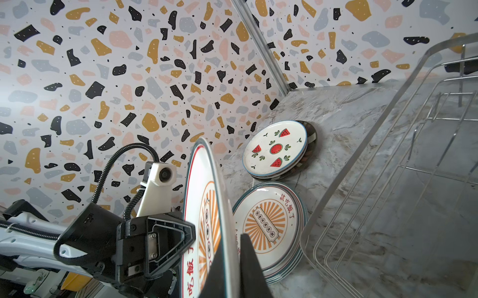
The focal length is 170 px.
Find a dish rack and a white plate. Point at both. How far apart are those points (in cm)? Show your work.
Dish rack: pixel (389, 237), depth ≈ 24.8 cm
White plate: pixel (274, 149), depth ≈ 50.0 cm
Gap in the image plane ≈ 16.4 cm
Depth gap = 50.0 - 24.8 = 25.2 cm
Total distance = √(gap in the image plane² + depth gap²) = √(16.4² + 25.2²) = 30.1 cm
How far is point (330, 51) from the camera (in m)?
0.53
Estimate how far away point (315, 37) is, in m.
0.53
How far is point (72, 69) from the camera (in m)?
0.52
